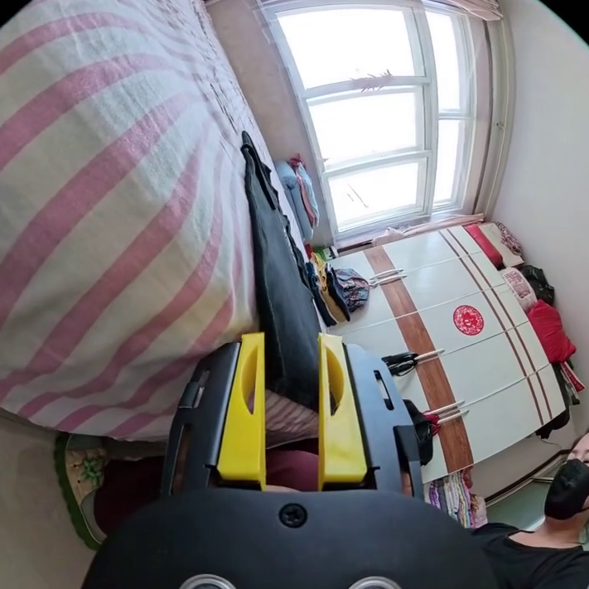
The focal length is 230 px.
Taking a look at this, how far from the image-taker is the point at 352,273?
236.2 centimetres

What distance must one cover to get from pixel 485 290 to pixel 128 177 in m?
2.778

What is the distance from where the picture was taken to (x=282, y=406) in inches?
11.28

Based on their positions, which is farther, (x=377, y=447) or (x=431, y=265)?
(x=431, y=265)

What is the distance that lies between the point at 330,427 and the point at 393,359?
6.460 ft

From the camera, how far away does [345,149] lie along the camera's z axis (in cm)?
226.3

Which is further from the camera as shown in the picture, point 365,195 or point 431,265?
point 365,195

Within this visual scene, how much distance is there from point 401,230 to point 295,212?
1.662m

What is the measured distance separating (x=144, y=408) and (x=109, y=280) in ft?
0.366

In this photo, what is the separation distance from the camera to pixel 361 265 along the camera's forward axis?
8.397ft

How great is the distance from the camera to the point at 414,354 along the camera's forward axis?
1787 mm

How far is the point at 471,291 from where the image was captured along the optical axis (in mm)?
2001

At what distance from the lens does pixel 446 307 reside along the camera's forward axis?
198.8 cm

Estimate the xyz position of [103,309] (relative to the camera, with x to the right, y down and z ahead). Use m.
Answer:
(-0.083, 0.003, 0.081)

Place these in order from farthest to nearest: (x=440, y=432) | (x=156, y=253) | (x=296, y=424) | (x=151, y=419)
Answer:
(x=440, y=432) > (x=296, y=424) > (x=151, y=419) > (x=156, y=253)

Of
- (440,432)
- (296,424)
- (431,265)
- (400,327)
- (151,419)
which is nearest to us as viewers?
(151,419)

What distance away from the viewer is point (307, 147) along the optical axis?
1959 millimetres

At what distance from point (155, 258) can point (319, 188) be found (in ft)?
8.124

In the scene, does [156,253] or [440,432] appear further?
[440,432]

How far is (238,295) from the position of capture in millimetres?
166

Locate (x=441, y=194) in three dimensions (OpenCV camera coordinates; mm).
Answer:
(2049, -1476, 2801)

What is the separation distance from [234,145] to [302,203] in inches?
61.78

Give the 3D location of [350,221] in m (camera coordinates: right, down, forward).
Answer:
(0.733, -0.982, 3.030)
